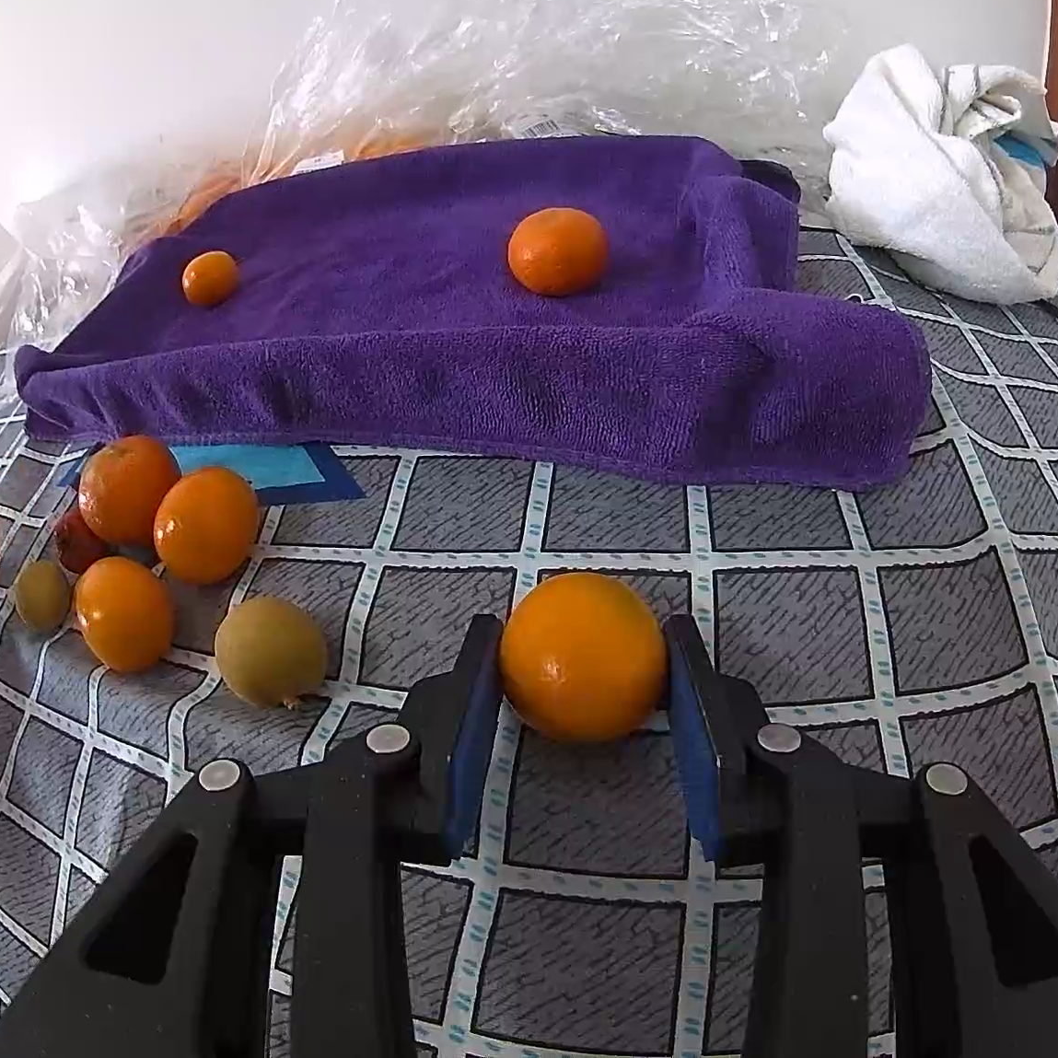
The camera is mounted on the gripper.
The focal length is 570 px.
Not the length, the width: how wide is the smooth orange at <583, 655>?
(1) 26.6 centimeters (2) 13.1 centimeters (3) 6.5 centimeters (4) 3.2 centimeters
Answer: 4
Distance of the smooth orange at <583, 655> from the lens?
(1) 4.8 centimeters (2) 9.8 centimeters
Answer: 2
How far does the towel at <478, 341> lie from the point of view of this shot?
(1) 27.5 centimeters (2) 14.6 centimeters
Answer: 2
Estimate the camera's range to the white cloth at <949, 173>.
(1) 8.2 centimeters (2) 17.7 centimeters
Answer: 2
